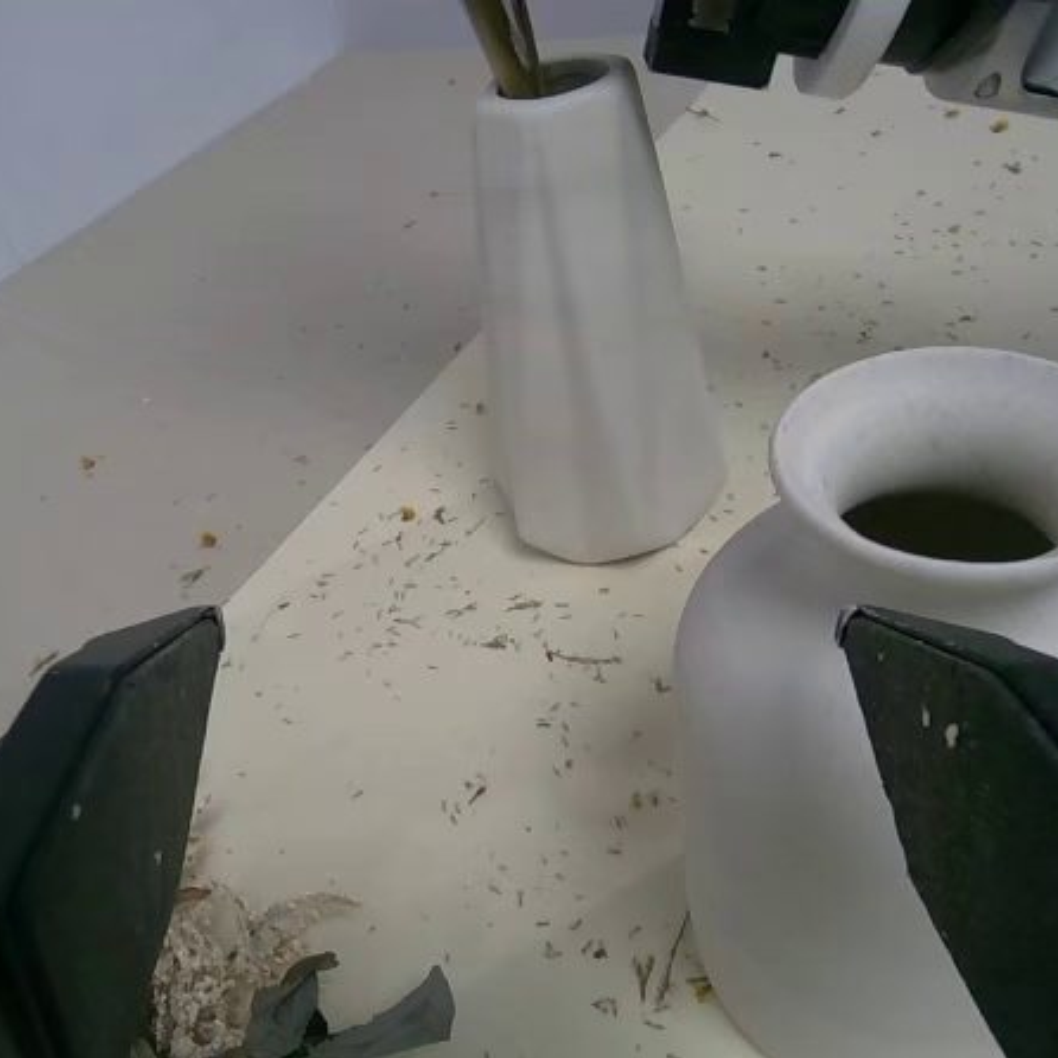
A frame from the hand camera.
Measured side to side, is the squat rounded matte white vase @ (606, 437) larger than 10 cm? True or false?
false
